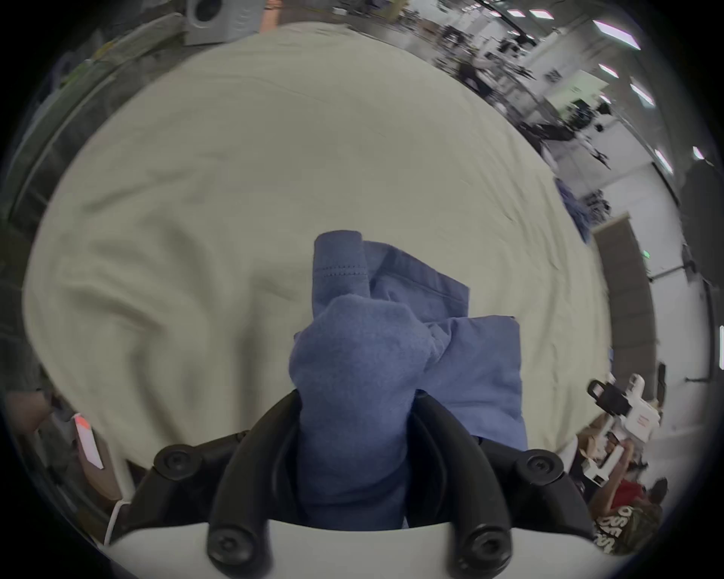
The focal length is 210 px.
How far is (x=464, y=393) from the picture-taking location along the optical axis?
0.528 ft

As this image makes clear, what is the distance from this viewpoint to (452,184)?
0.779 feet

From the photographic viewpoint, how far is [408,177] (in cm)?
20.9

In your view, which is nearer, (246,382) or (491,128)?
(246,382)

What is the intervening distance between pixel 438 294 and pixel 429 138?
24.2 cm

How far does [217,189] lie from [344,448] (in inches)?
7.39

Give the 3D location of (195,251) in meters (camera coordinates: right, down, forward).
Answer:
(-0.114, -0.027, 0.117)

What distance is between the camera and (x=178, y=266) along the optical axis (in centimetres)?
10.9

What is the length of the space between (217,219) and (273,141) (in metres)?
0.098

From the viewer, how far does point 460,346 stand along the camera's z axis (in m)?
0.164

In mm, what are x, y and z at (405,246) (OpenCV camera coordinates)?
(39, -39, 182)

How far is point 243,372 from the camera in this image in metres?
0.113

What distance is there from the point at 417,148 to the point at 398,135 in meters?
0.031

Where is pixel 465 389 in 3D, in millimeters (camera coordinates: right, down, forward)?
(91, 88, 162)

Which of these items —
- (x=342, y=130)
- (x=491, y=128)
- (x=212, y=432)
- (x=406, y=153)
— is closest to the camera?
(x=212, y=432)

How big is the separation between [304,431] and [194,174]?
7.94 inches

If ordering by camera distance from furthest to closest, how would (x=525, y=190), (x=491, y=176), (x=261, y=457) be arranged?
(x=525, y=190) > (x=491, y=176) > (x=261, y=457)

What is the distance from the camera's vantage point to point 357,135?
0.200m

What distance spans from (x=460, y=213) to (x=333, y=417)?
0.247 metres

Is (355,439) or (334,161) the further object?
(334,161)

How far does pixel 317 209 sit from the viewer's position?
160 millimetres

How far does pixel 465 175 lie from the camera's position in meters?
0.260

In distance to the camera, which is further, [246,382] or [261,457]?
[246,382]
